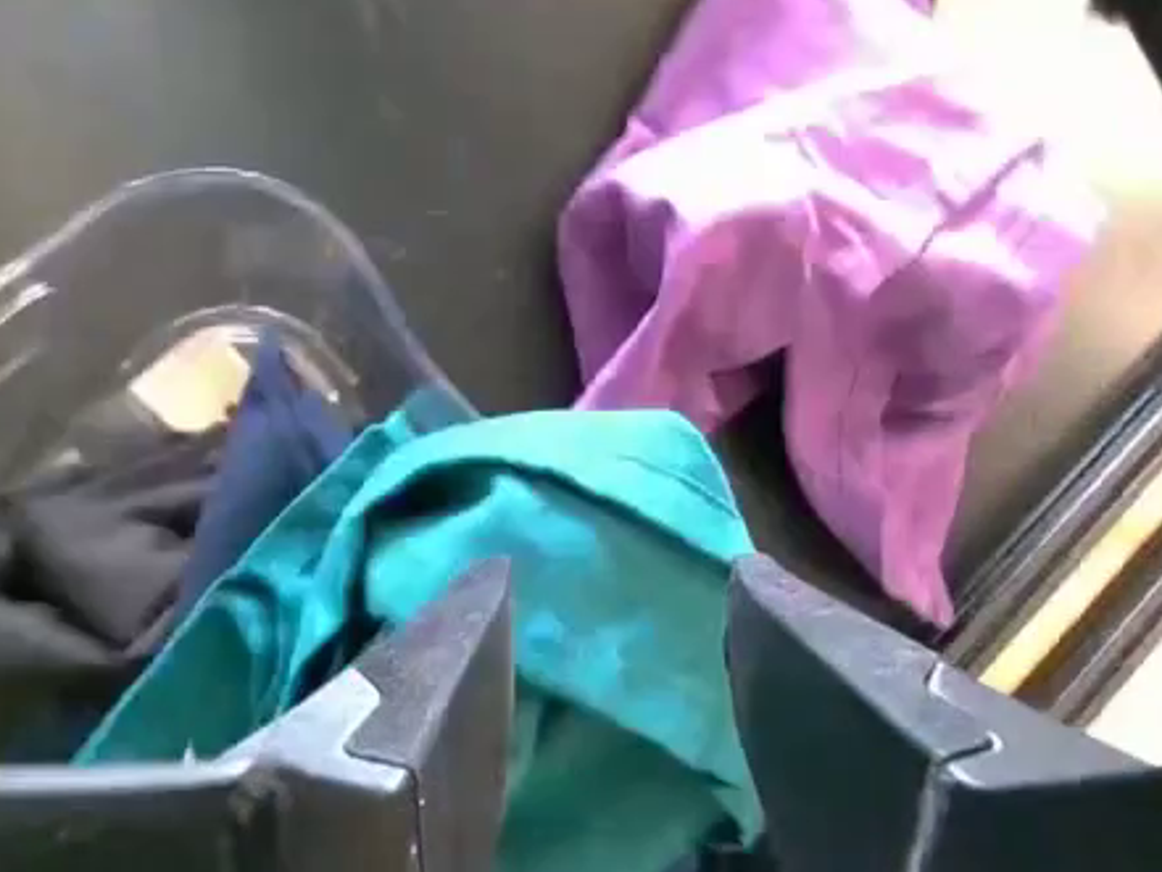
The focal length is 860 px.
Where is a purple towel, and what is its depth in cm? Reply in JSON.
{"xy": [823, 217], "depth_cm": 24.6}
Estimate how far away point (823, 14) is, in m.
0.273
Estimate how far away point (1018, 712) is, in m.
0.065
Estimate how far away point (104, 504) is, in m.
0.230
